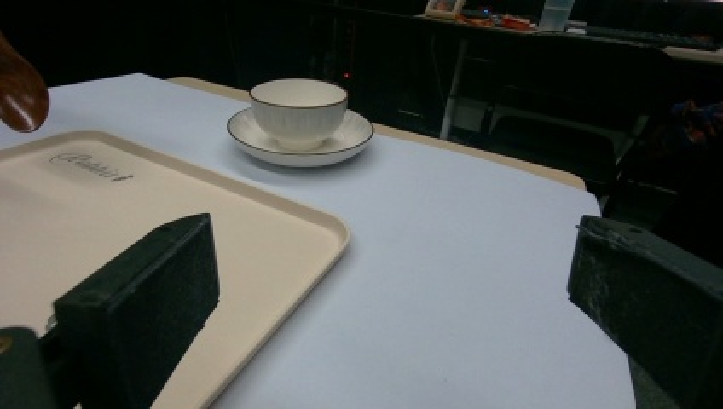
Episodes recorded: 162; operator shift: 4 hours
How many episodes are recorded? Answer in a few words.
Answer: 162 episodes
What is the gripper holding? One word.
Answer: Nothing
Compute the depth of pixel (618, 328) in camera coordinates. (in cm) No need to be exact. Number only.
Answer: 8
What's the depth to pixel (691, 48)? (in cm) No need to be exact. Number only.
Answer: 110
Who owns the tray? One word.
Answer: Unknown
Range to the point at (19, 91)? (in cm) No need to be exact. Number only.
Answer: 31
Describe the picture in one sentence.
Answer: A gripper's two dark jaws are open over a white table with a beige tray and a white cup on a saucer.
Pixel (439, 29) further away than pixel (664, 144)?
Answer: No
